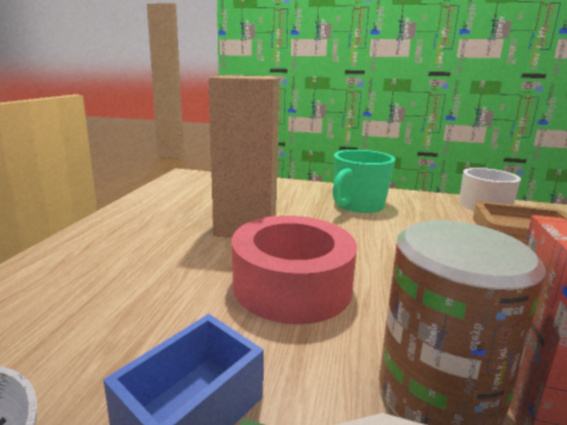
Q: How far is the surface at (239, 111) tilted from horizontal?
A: 90 degrees
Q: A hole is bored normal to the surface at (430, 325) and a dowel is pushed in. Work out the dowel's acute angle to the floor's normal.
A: 90 degrees
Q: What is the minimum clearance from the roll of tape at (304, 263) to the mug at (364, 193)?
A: 11.2 cm
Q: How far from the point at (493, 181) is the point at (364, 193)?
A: 18.3 cm
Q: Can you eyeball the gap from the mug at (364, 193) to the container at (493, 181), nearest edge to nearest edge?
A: 11.2 cm
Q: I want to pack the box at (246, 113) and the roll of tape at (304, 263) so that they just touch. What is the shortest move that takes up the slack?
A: 3.5 cm
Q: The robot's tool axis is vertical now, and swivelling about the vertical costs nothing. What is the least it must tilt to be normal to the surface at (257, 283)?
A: 90 degrees
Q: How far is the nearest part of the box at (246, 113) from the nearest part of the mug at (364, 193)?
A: 7.6 cm
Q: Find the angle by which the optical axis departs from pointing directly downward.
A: 68 degrees
